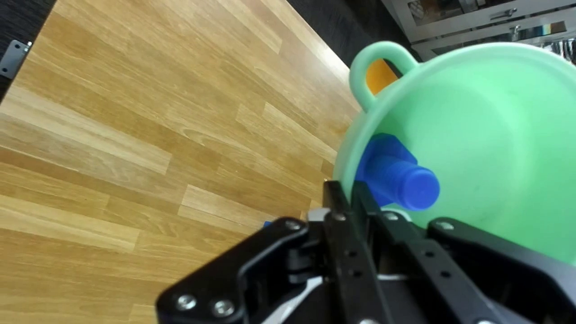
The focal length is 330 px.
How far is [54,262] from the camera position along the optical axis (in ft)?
1.051

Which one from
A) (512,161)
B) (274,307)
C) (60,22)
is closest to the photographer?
(274,307)

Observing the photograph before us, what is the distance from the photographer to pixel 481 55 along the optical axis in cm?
15.3

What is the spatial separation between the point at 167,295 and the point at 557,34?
7.918 ft

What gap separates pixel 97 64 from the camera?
0.338 metres

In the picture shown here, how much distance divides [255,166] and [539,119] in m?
0.364

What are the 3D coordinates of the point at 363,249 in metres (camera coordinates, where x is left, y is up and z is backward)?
(-0.023, -0.026, -0.100)

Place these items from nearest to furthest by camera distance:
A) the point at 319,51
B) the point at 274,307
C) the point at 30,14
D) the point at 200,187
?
1. the point at 274,307
2. the point at 200,187
3. the point at 319,51
4. the point at 30,14

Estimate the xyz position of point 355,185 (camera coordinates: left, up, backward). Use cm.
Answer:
(-3.3, -1.1, -16.1)

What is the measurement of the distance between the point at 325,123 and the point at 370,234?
0.488m

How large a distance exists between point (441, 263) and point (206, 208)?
378 mm

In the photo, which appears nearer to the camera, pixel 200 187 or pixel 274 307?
pixel 274 307

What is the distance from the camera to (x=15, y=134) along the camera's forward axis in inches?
11.56

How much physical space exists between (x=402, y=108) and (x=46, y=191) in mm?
324

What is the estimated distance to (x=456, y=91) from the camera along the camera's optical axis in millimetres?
181

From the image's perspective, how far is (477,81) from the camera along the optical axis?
0.176 metres

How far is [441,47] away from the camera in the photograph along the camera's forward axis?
83.13 inches

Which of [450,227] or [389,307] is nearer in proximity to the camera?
[389,307]

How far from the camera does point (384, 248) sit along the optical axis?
0.389 feet

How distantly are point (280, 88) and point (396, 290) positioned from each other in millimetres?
462

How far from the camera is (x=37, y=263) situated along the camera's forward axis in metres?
0.311

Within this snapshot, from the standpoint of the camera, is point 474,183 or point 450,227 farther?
point 474,183

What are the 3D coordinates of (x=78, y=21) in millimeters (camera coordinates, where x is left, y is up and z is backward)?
(204, 139, -324)
